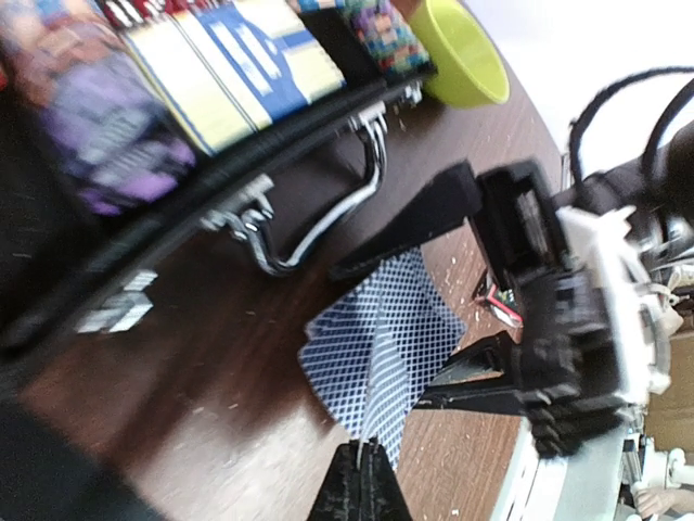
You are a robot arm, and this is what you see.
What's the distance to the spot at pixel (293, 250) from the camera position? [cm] Estimated at 16.7 centimetres.
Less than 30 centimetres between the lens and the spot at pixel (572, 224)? Yes.
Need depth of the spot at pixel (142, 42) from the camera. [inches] 4.3 inches.
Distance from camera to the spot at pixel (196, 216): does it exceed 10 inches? No.
